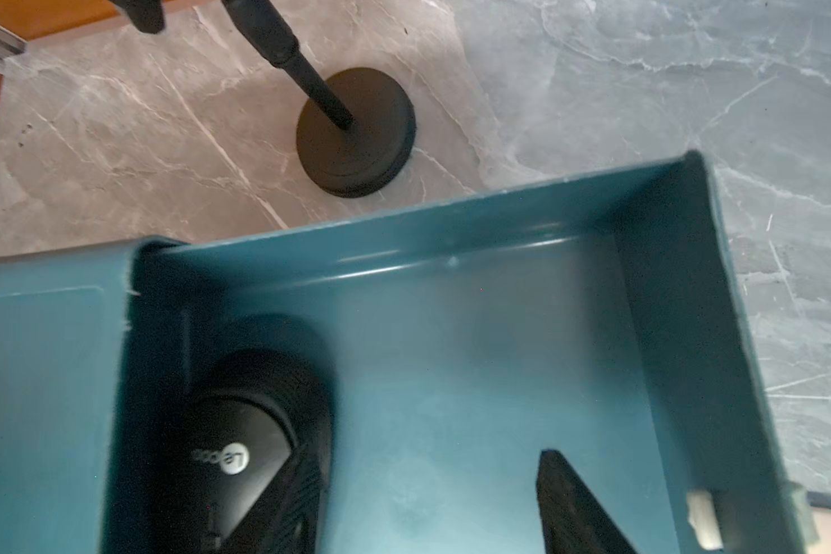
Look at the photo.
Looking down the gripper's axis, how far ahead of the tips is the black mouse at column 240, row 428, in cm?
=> Still 3.1 cm.
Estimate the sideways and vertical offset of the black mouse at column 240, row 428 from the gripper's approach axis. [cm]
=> Shift 7.2 cm to the left and 2.2 cm down.
